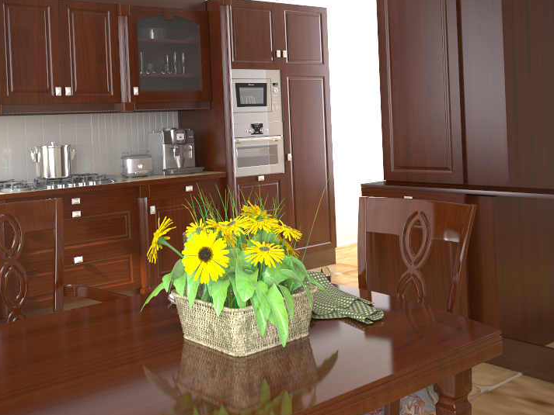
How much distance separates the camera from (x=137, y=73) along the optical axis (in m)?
4.37

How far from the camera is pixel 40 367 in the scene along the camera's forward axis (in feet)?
3.77

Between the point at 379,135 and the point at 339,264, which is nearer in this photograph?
the point at 339,264

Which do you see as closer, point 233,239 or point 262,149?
point 233,239

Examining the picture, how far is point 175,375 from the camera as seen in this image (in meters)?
1.09

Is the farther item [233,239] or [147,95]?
[147,95]

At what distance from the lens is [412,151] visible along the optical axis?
3.56 meters

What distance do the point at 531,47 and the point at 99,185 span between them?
2.51 m

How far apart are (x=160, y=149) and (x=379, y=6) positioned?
187 cm

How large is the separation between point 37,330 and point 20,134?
333 centimetres

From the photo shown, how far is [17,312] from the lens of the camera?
1.97 meters

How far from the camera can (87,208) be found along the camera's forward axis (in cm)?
410

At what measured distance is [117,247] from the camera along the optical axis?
425cm

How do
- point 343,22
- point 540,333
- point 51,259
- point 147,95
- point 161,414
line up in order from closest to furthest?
point 161,414 → point 540,333 → point 51,259 → point 147,95 → point 343,22

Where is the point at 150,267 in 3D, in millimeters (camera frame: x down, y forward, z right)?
(377, 4415, -806)

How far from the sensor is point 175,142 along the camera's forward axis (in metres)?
4.70

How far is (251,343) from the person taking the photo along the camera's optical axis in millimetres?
1170

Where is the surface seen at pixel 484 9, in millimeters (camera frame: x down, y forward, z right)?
(-926, 3163, 973)

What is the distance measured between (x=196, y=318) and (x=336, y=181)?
5.08 m

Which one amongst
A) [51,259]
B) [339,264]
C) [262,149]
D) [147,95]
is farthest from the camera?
[339,264]

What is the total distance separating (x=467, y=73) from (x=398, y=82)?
0.41m

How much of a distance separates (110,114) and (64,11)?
924mm

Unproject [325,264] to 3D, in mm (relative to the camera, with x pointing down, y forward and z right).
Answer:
(442, 5457, 374)
